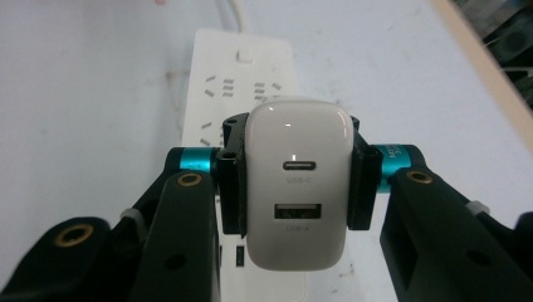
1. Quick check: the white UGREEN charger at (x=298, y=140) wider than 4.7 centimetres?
no
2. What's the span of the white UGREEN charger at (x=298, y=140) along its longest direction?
5.8 centimetres
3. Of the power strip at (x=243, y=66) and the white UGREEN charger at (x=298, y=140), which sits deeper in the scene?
the power strip
